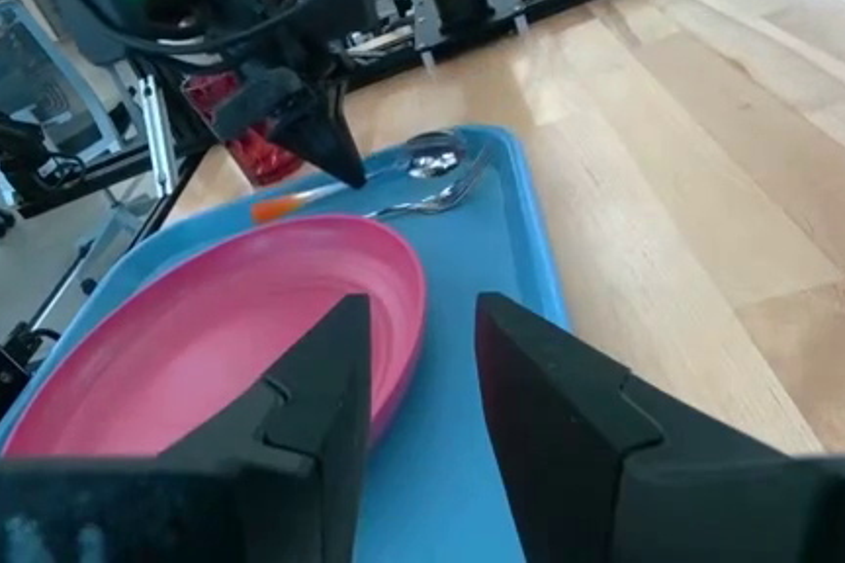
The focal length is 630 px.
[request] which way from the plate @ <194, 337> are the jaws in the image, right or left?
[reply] right
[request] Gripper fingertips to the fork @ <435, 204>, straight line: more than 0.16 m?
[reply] yes
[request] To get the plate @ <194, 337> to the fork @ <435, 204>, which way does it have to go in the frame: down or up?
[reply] up
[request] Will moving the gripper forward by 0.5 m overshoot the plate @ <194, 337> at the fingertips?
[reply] yes
